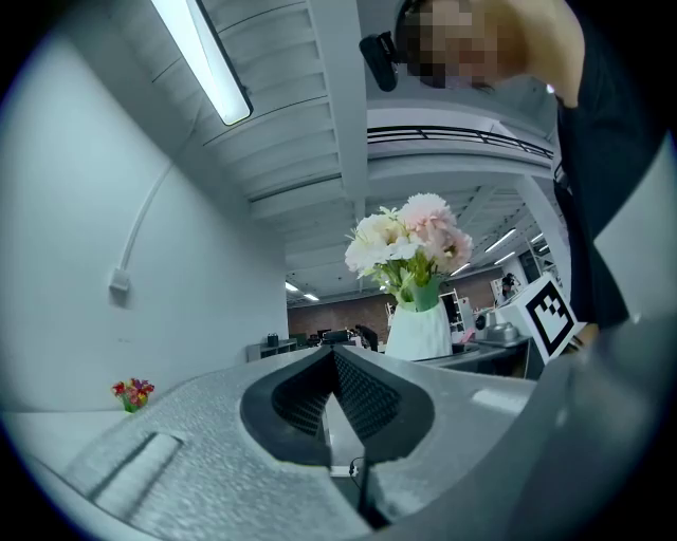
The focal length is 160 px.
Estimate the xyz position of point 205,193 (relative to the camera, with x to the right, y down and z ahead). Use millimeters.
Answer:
(-763, -464, 729)

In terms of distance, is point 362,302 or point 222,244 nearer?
point 222,244

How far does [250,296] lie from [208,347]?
0.528m

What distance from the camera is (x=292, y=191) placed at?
4.653ft

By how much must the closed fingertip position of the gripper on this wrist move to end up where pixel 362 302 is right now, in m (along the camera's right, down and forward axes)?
(0.504, 0.530, 2.899)

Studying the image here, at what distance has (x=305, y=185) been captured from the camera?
142.1 centimetres

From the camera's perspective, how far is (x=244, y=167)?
3.754 ft

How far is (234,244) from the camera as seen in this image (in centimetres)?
101.6

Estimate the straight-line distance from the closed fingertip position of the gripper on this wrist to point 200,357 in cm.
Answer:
94.5

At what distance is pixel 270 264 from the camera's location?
1567mm

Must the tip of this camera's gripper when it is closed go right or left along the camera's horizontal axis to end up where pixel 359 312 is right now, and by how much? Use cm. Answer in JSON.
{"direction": "right", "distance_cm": 44.0}

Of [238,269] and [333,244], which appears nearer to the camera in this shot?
[238,269]

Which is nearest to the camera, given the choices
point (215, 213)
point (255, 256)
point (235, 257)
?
point (215, 213)

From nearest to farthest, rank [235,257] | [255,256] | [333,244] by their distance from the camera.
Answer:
[235,257] < [255,256] < [333,244]

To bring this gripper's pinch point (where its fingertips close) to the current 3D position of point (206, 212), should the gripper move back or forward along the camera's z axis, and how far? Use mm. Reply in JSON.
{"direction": "forward", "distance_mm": 639}

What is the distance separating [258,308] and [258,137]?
139.7 centimetres

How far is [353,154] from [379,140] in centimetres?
38.0

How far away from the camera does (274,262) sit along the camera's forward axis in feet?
5.480

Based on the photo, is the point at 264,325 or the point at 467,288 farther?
the point at 467,288

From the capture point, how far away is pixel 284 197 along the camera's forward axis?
142.3 centimetres

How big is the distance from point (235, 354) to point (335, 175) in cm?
170.0

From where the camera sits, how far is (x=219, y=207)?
0.858 meters

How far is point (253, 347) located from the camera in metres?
1.042

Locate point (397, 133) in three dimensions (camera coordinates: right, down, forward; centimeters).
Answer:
(53.9, -121.9, 108.5)

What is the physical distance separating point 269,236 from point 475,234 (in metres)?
3.221

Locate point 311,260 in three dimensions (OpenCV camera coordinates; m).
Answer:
(-0.391, -0.195, 2.560)

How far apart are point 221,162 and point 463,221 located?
2866 mm
